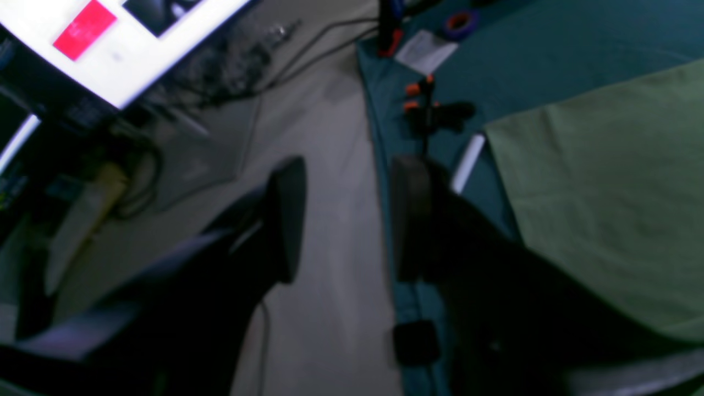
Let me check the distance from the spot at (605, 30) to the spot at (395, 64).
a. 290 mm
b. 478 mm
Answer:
a
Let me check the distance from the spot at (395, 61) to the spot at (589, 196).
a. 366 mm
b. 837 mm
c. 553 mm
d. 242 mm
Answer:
a
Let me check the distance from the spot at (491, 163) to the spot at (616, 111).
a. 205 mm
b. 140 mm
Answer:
b
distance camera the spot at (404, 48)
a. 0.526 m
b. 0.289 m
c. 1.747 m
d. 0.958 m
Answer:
a
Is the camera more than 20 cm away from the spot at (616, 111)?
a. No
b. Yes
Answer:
b
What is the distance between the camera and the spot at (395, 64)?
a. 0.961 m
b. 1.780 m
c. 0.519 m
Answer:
c
